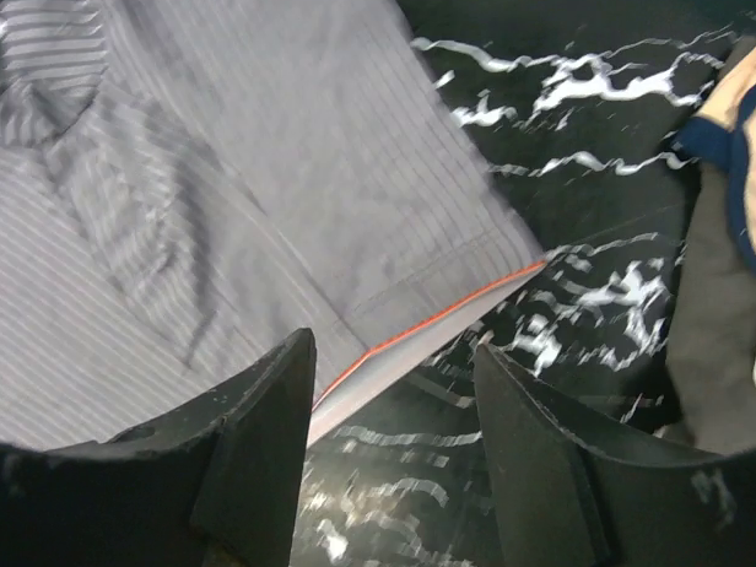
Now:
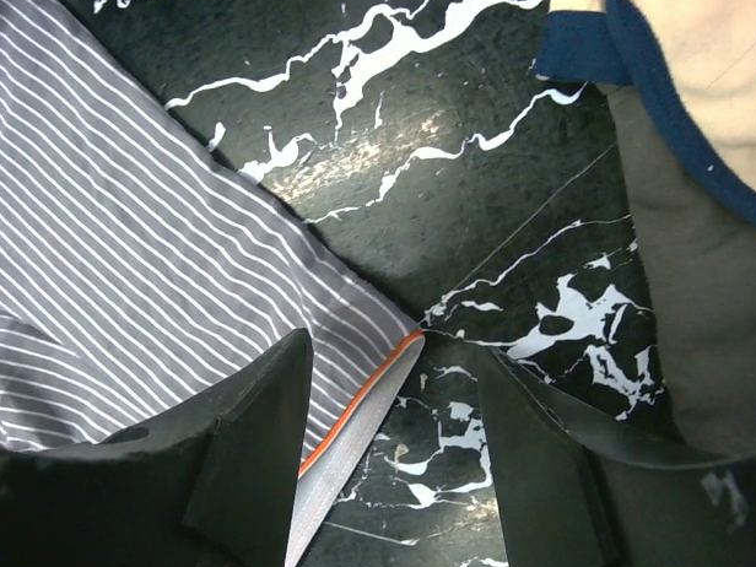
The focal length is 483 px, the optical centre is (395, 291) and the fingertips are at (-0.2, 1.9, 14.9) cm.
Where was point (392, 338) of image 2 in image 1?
[521, 262]
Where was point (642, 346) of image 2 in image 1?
[661, 316]
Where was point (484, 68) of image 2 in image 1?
[639, 124]
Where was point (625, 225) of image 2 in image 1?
[680, 245]
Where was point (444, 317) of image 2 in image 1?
[555, 259]
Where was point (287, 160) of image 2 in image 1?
[489, 120]
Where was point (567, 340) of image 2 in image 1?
[620, 300]
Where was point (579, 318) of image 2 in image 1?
[634, 288]
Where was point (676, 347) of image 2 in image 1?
[682, 323]
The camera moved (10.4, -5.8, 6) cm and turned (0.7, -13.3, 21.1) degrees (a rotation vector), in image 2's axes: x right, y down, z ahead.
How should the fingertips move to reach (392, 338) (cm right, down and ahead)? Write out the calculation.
Same point in image 1: (521, 262)
Lens distortion: small
With the camera's turn undone = (521, 262) rotated by (-0.7, 13.3, -21.1) degrees = (628, 197)
Shift in x = 628 - 392 = 236 px
Pixels from centre = 628 - 395 = 233 px
Depth = (focal length * move right - pixels from centre * move ahead) / shift = (483 * 10.4 - 233 * 6) / 236 = (5023.2 - 1398) / 236 = 3625.2 / 236 = 15.4 cm
Right of the camera = (x - centre x) * depth / focal length = (392 - 395) * 15.4 / 483 = -0.1 cm
Down from the camera = (y - centre y) * depth / focal length = (338 - 291) * 15.4 / 483 = 1.5 cm
Offset = (right, down, depth) - fingertips = (-0.1, 1.5, 15.4) - (-0.2, 1.9, 14.9) = (0.1, -0.4, 0.5) cm
Would closing now pinch that exact spot? maybe
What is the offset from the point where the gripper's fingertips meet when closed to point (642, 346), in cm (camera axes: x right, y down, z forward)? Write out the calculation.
Same point in image 1: (661, 316)
Lens distortion: small
With the camera's turn undone = (661, 316) rotated by (-0.7, 13.3, -21.1) degrees = (819, 189)
Shift in x = 819 - 642 = 177 px
Pixels from centre = 819 - 395 = 424 px
Depth = (focal length * move right - pixels from centre * move ahead) / shift = (483 * 10.4 - 424 * 6) / 177 = (5023.2 - 2544) / 177 = 2479.2 / 177 = 14.0 cm
Right of the camera = (x - centre x) * depth / focal length = (642 - 395) * 14.0 / 483 = 7.2 cm
Down from the camera = (y - centre y) * depth / focal length = (346 - 291) * 14.0 / 483 = 1.6 cm
Offset = (right, down, depth) - fingertips = (7.2, 1.6, 14.0) - (-0.2, 1.9, 14.9) = (7.4, -0.3, -0.9) cm
Would closing now pinch that exact spot? no
